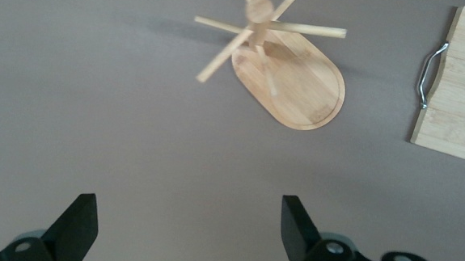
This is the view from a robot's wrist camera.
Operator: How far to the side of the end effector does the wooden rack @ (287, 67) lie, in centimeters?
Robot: 15 to the right
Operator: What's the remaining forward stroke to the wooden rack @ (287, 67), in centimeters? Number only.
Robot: 40
